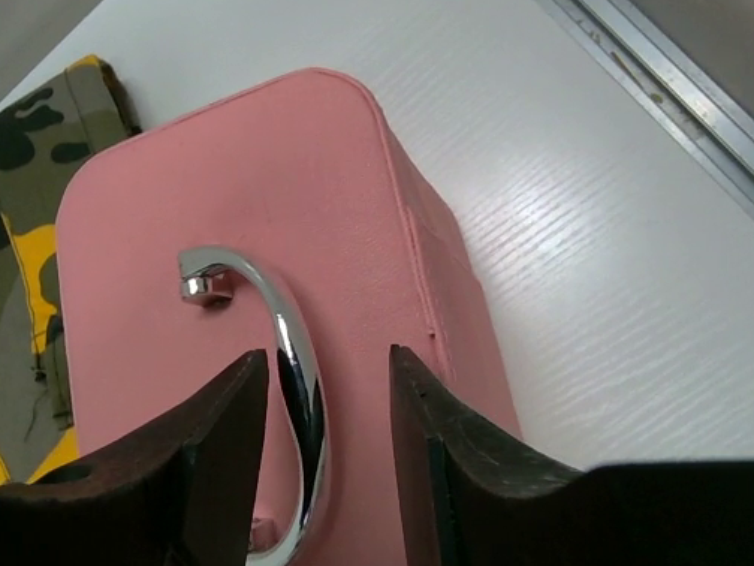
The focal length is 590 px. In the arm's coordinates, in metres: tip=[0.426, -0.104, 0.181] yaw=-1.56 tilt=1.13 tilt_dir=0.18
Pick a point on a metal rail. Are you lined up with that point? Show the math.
Metal rail: at (645, 56)
Spot straight below the gripper: (343, 364)
Gap right in the image: about 0.106 m
Gap up in the image: about 0.156 m
Image right, in the arm's axes = (cos(yaw), sin(yaw)) = (cos(-1.56), sin(-1.56)) = (0.011, -1.000)
Image up, in the arm's axes = (-sin(yaw), cos(yaw)) = (1.000, 0.011)
Move = gap right * image right + gap up * image up = 0.106 * (0.011, -1.000) + 0.156 * (1.000, 0.011) = (0.157, -0.104) m
New position = tip + move = (0.426, -0.104) + (0.157, -0.104) = (0.583, -0.208) m
Length of the move = sqrt(0.157^2 + (-0.104)^2) = 0.188 m
Lined up (within 0.02 m)? 0.188 >= 0.02, so no
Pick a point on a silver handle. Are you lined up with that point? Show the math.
Silver handle: at (293, 355)
Spot straight below the gripper: (343, 364)
Gap right in the image: about -0.007 m
Gap up in the image: about 0.002 m
Image right, in the arm's axes = (cos(yaw), sin(yaw)) = (cos(-1.56), sin(-1.56)) = (0.011, -1.000)
Image up, in the arm's axes = (-sin(yaw), cos(yaw)) = (1.000, 0.011)
Move = gap right * image right + gap up * image up = -0.007 * (0.011, -1.000) + 0.002 * (1.000, 0.011) = (0.002, 0.007) m
New position = tip + move = (0.426, -0.104) + (0.002, 0.007) = (0.428, -0.097) m
Length of the move = sqrt(0.002^2 + 0.007^2) = 0.007 m
Lined up (within 0.02 m)? 0.007 < 0.02, so yes
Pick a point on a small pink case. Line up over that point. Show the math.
Small pink case: at (243, 189)
Spot straight below the gripper: (343, 364)
Gap right in the image: about -0.031 m
Gap up in the image: about 0.054 m
Image right, in the arm's axes = (cos(yaw), sin(yaw)) = (cos(-1.56), sin(-1.56)) = (0.011, -1.000)
Image up, in the arm's axes = (-sin(yaw), cos(yaw)) = (1.000, 0.011)
Move = gap right * image right + gap up * image up = -0.031 * (0.011, -1.000) + 0.054 * (1.000, 0.011) = (0.054, 0.032) m
New position = tip + move = (0.426, -0.104) + (0.054, 0.032) = (0.480, -0.072) m
Length of the move = sqrt(0.054^2 + 0.032^2) = 0.063 m
Lined up before the move (within 0.02 m)? 0.063 >= 0.02, so no
